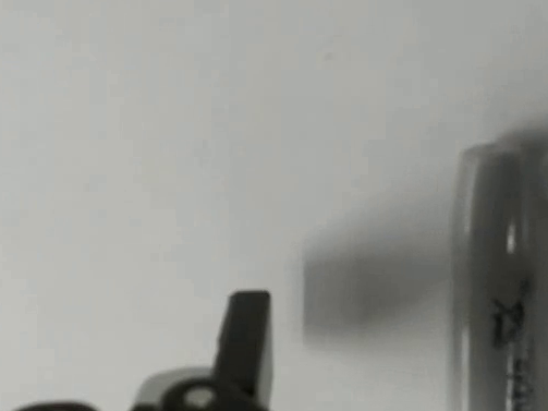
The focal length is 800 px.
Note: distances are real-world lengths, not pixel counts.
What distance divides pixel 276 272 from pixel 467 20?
0.062 metres

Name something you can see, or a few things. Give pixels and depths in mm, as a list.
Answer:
- marker (492, 312): 142 mm
- table (71, 115): 164 mm

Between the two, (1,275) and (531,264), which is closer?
(531,264)

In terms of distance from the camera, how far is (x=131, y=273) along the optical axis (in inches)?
6.73

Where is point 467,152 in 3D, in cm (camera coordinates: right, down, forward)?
(3.6, -1.0, 14.8)

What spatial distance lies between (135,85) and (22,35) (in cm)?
2.4

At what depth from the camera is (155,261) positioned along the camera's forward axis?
6.66 inches

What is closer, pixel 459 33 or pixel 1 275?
pixel 459 33

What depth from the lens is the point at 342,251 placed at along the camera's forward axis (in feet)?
0.528

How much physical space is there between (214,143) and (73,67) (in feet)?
0.101

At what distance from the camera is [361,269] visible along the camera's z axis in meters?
0.161

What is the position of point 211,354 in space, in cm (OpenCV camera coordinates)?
(-1.3, 3.2, 17.3)

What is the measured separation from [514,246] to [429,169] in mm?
23

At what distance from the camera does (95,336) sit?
17.7 cm

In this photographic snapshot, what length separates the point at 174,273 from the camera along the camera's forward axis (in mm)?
169

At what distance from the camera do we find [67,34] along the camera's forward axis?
159mm

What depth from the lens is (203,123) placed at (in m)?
0.159

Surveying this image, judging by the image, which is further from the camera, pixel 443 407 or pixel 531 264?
pixel 443 407
